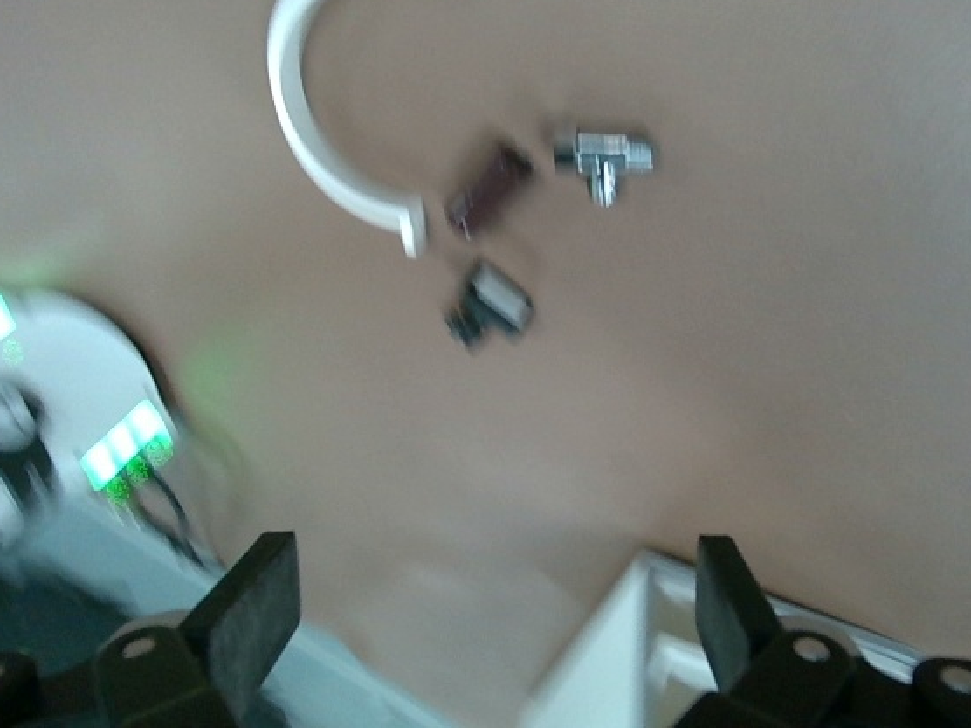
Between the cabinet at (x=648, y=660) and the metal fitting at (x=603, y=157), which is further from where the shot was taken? the cabinet
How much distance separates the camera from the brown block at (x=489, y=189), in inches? roughly 16.4in
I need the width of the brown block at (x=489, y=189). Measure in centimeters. roughly 2.9cm
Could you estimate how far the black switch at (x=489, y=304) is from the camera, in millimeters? roughly 463mm
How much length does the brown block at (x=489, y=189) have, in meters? roughly 0.067m
